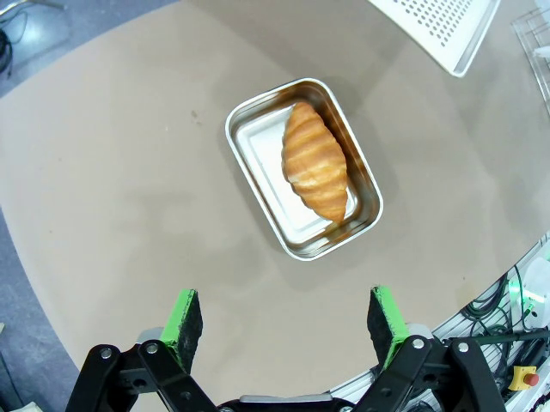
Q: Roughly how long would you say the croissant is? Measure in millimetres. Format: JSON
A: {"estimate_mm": 117}
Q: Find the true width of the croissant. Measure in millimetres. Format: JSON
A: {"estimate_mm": 70}
